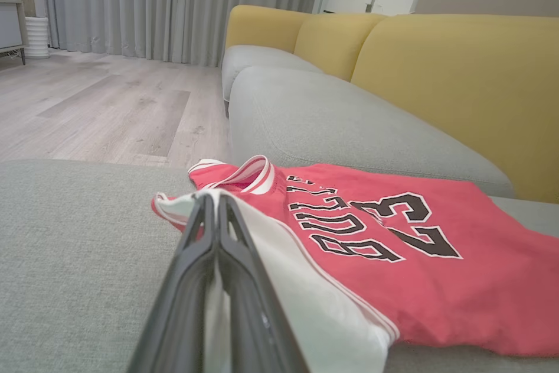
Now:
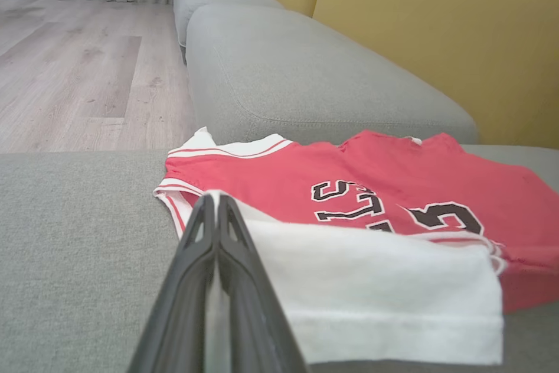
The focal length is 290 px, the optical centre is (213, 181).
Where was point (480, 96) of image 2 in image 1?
[516, 157]
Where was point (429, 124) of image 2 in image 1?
[460, 178]
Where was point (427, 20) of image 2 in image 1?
[460, 86]
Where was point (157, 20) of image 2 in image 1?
[206, 79]
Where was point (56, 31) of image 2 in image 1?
[117, 82]
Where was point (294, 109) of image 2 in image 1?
[324, 152]
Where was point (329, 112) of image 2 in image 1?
[358, 158]
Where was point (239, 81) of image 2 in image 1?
[275, 127]
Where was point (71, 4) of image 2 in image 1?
[133, 61]
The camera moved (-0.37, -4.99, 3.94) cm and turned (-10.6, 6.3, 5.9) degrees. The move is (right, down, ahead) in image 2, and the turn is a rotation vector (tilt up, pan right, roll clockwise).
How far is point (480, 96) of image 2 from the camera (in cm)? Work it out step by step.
Match in image 1: (516, 157)
Lens distortion: too large to triangulate
Depth ≈ 63.4 cm
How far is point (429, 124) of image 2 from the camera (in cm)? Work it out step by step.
Match in image 1: (460, 178)
Lens distortion: too large to triangulate
Depth ≈ 55.7 cm
